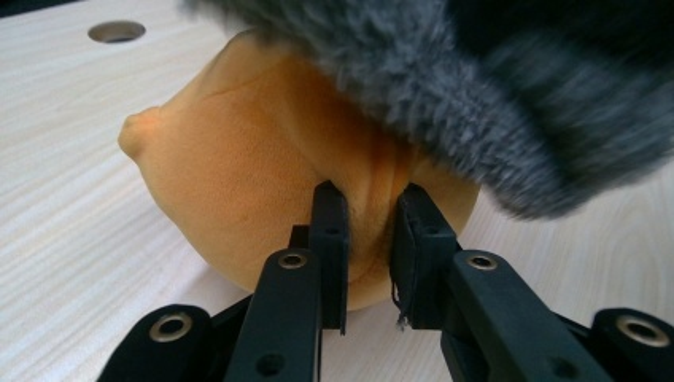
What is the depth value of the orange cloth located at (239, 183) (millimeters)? 99 mm
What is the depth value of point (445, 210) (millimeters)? 123 mm
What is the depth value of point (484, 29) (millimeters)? 77 mm
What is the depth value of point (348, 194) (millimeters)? 92 mm
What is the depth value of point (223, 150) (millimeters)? 98 mm
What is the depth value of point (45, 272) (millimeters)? 168 mm
